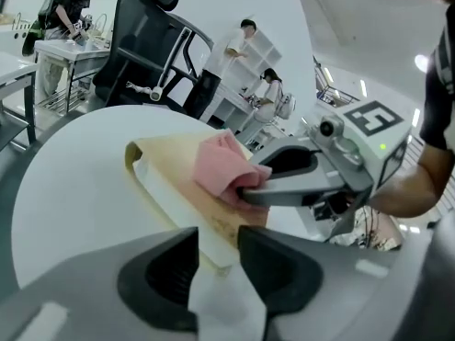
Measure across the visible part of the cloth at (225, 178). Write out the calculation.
Actual size ≈ 4.6 cm
Edges: (212, 195), (244, 155)
Apparent size = sqrt((244 - 212)^2 + (195 - 155)^2) = 51 px
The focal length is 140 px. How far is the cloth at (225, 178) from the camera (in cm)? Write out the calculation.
Distance = focal length * actual size / apparent size = 140 * 4.6 / 51 = 12.6 cm
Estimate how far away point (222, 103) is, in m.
2.830
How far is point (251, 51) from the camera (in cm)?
209.2
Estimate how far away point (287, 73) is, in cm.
253.9
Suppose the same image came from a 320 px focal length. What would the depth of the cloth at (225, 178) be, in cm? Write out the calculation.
Distance = focal length * actual size / apparent size = 320 * 4.6 / 51 = 28.9 cm
